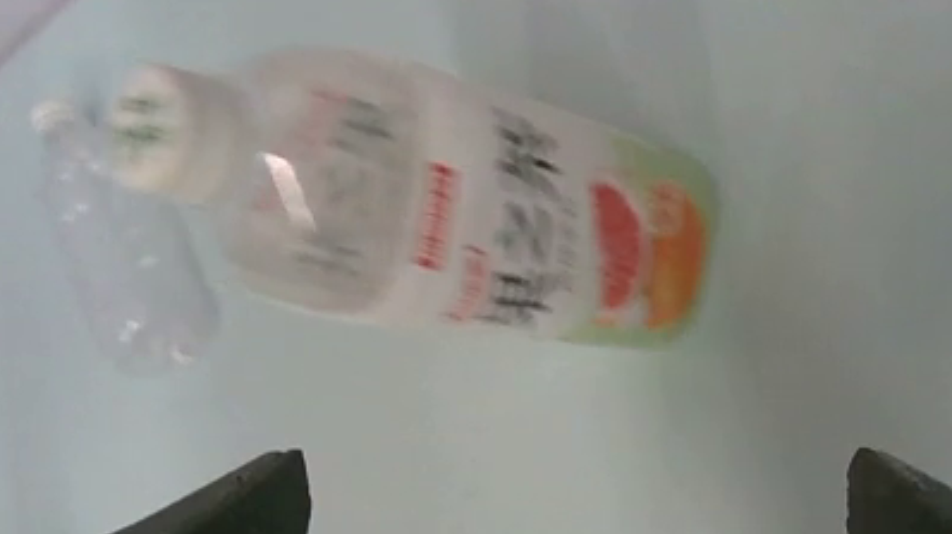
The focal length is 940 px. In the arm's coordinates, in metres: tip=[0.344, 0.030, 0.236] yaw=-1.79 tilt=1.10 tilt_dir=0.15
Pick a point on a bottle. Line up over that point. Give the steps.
Bottle: pixel (383, 190)
Spot straight below the gripper: (938, 458)
Gap right in the picture ≈ -0.085 m
Gap up in the picture ≈ 0.067 m
Picture right, in the arm's axes = (cos(yaw), sin(yaw)) = (cos(-1.79), sin(-1.79)) = (-0.217, -0.976)
Picture up, in the arm's axes = (-sin(yaw), cos(yaw)) = (0.976, -0.217)
Move = gap right × picture right + gap up × picture up = -0.085 × (-0.217, -0.976) + 0.067 × (0.976, -0.217) = (0.084, 0.068) m
New position = tip + move = (0.344, 0.030) + (0.084, 0.068) = (0.428, 0.098) m
Length of the move = √(0.084² + 0.068²) = 0.108 m
Lined up before moving (within 0.02 m)? 0.108 ≥ 0.02, so no
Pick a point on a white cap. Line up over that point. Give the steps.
White cap: pixel (180, 130)
Spot straight below the gripper: (938, 458)
Gap right in the picture ≈ -0.099 m
Gap up in the picture ≈ 0.073 m
Picture right, in the arm's axes = (cos(yaw), sin(yaw)) = (cos(-1.79), sin(-1.79)) = (-0.217, -0.976)
Picture up, in the arm's axes = (-sin(yaw), cos(yaw)) = (0.976, -0.217)
Move = gap right × picture right + gap up × picture up = -0.099 × (-0.217, -0.976) + 0.073 × (0.976, -0.217) = (0.093, 0.081) m
New position = tip + move = (0.344, 0.030) + (0.093, 0.081) = (0.437, 0.111) m
Length of the move = √(0.093² + 0.081²) = 0.123 m
Lined up before moving (within 0.02 m)? 0.123 ≥ 0.02, so no
